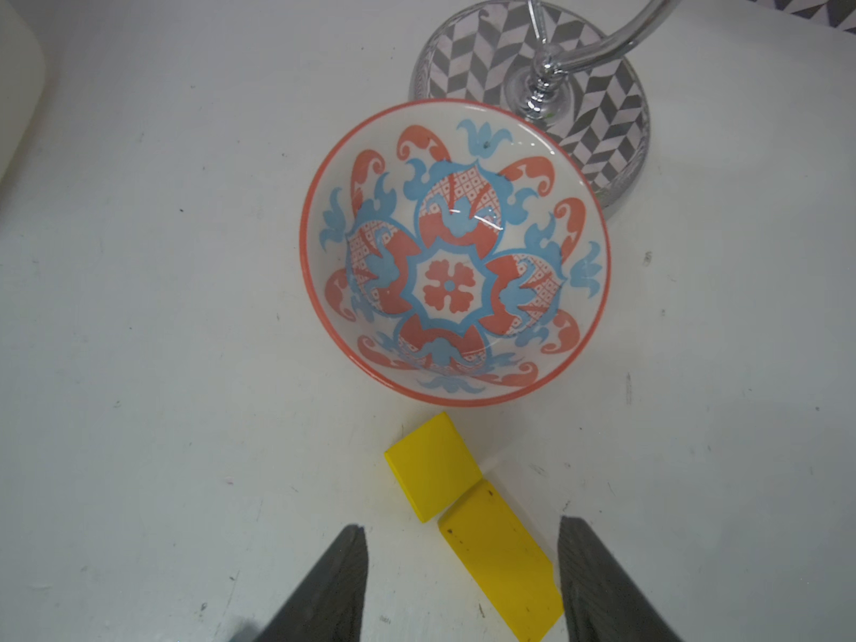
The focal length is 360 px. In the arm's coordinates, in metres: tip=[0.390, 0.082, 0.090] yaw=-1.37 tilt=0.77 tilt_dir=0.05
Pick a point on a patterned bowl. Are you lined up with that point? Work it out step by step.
Patterned bowl: pixel (455, 249)
Going straight down, the gripper lands at: (429, 509)
Error right in the image ~ 0.014 m
Error up in the image ~ 0.117 m
Image right, in the arm's axes = (cos(yaw), sin(yaw)) = (cos(-1.37), sin(-1.37)) = (0.199, -0.980)
Image up, in the arm's axes = (-sin(yaw), cos(yaw)) = (0.980, 0.199)
Move = error right * image right + error up * image up = 0.014 * (0.199, -0.980) + 0.117 * (0.980, 0.199) = (0.117, 0.010) m
Target = tip + move = (0.390, 0.082) + (0.117, 0.010) = (0.507, 0.092) m
Distance to move = sqrt(0.117**2 + 0.010**2) = 0.117 m
Lined up (within 0.02 m)? 0.117 >= 0.02, so no
